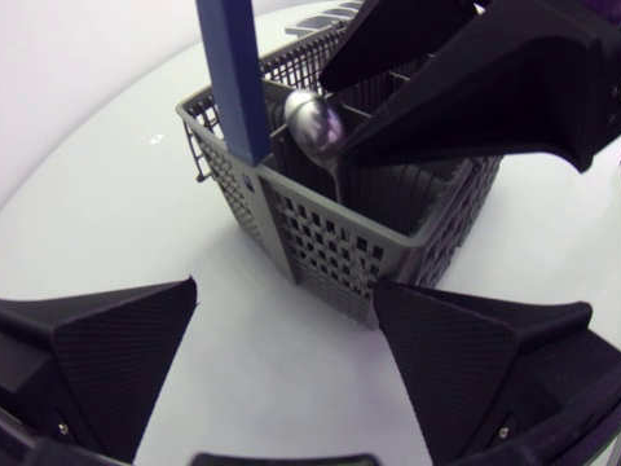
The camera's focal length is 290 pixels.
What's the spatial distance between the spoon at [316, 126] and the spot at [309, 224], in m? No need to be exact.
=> 0.04 metres
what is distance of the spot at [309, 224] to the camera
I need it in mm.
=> 117 millimetres
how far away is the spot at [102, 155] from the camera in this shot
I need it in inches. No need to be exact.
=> 13 inches
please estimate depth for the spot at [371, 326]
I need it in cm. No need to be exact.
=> 18 centimetres
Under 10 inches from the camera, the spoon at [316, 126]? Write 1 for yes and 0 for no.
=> 1
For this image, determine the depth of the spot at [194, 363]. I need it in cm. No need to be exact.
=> 18 centimetres
